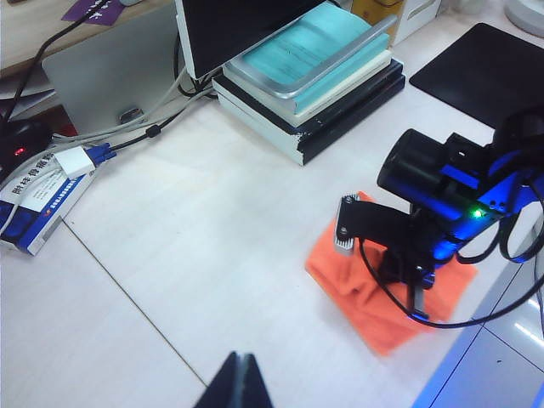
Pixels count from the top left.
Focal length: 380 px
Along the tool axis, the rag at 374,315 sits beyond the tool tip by 29 centimetres.
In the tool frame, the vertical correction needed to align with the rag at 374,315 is 27 centimetres down.
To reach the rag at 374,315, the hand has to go right.
